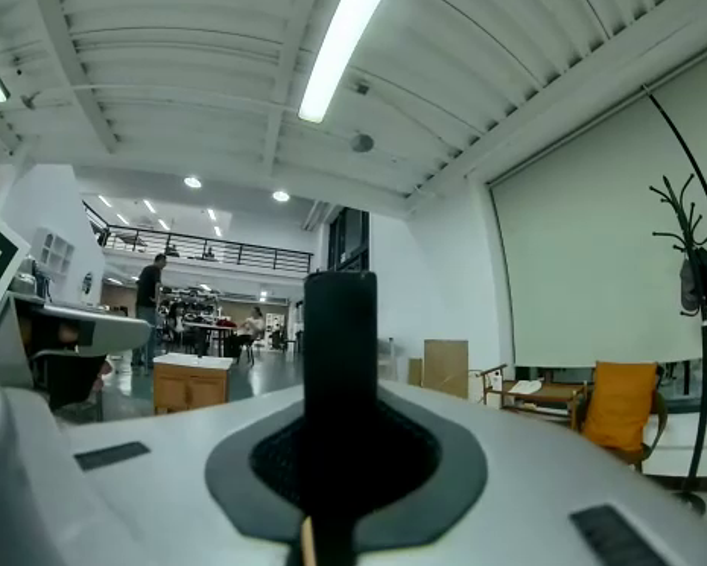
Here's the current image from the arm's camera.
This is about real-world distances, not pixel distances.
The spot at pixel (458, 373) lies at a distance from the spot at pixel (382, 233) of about 2.61 meters.
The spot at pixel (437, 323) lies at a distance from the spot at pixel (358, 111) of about 2.35 meters.
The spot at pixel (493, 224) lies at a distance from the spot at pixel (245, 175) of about 2.71 meters.
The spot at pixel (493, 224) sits 2.08 meters from the camera.
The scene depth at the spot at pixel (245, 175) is 2.25 meters.
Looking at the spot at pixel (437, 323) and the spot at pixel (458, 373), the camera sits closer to the spot at pixel (458, 373).
